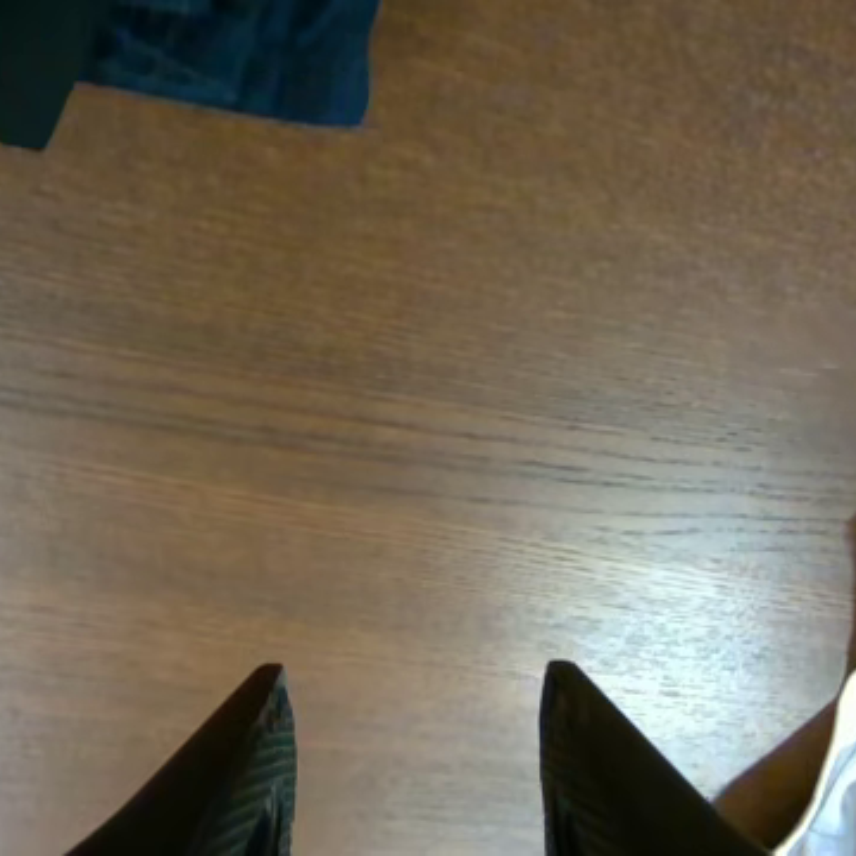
| Fingers up or down in cam image for the dark cloth at (17, 58) | up |
| sideways offset of the dark cloth at (17, 58) from fingertips | left: 0.08 m |
| the dark cloth at (17, 58) forward distance from tips along the approach axis | 0.09 m |
